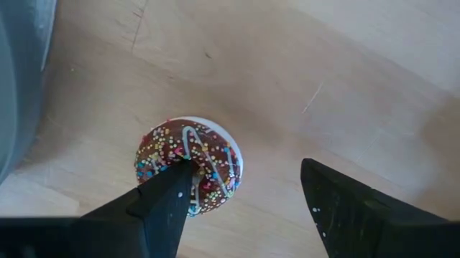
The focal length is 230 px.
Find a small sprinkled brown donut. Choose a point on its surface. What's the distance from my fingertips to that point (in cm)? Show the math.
Where the fingertips would meet: at (252, 168), depth ≈ 10.9 cm
Small sprinkled brown donut: at (189, 138), depth ≈ 9.2 cm
Ahead = object depth − fingertip depth = 9.2 − 10.9 = -1.7 cm
Right of the fingertips ≈ -2.7 cm
Down from the fingertips ≈ -1.4 cm
Distance = √(ahead² + right² + down²) = √((-1.7)² + (-2.7)² + (-1.4)²) = 3.5 cm
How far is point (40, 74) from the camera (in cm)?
10.4
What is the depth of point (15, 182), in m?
0.136
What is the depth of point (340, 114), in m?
0.109
